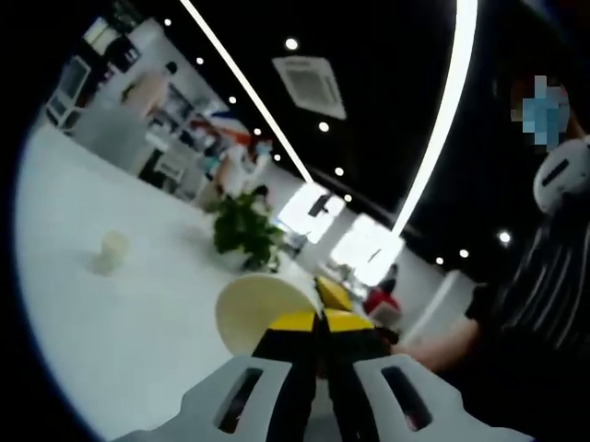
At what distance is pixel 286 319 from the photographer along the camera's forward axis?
0.100 meters

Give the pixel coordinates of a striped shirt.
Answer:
[544, 304]

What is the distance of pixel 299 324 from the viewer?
3.71 inches

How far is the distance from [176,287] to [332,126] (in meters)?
3.440

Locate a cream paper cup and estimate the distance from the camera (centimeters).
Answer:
[258, 308], 11.2 centimeters

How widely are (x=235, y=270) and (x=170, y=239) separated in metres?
0.334

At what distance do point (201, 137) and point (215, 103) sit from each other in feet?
3.299

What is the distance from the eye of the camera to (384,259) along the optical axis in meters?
4.872

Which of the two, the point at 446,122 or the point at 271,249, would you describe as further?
the point at 446,122

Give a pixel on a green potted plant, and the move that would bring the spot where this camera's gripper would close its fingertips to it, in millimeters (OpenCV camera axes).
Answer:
[244, 230], offset (-265, -35, 587)

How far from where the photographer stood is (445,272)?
4.372m

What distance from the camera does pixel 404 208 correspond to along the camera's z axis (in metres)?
3.725

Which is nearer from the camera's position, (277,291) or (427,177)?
(277,291)

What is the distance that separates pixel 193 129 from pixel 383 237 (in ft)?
18.945

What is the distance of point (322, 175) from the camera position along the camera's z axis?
5283 millimetres

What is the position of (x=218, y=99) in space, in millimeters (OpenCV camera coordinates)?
(-2583, -3394, 3971)

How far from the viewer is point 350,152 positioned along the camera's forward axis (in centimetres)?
356.6

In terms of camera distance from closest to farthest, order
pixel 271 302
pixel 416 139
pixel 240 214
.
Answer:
1. pixel 271 302
2. pixel 240 214
3. pixel 416 139

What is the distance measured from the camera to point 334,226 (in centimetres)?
544.3

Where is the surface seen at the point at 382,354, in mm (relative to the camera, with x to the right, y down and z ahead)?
(27, 52, 64)

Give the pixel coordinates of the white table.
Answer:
(138,331)
